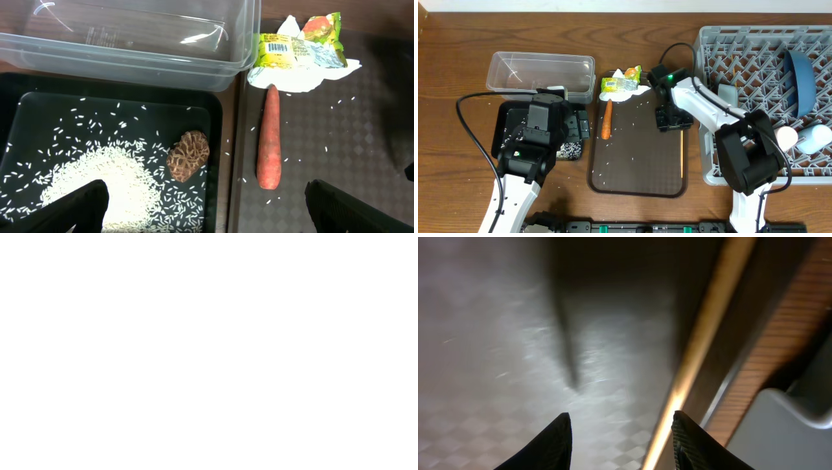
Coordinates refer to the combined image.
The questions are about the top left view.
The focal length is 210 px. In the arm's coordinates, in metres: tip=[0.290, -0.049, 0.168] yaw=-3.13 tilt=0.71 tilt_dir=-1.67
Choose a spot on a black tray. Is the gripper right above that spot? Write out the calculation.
Black tray: pixel (27, 111)
Where the gripper would land: (193, 177)
Offset right in the image ≈ -0.216 m
Offset up in the image ≈ 0.079 m
Image right, in the arm's axes = (cos(yaw), sin(yaw)) = (cos(-3.13), sin(-3.13)) = (-1.000, -0.012)
Image up, in the arm's axes = (-sin(yaw), cos(yaw)) = (0.012, -1.000)
Move = offset right · image right + offset up · image up = -0.216 · (-1.000, -0.012) + 0.079 · (0.012, -1.000) = (0.217, -0.076) m
Target = tip + move = (0.290, -0.049) + (0.217, -0.076) = (0.507, -0.125) m
Length of the move = √(0.217² + (-0.076)²) = 0.230 m
Lined up (within 0.02 m)? 0.230 ≥ 0.02, so no
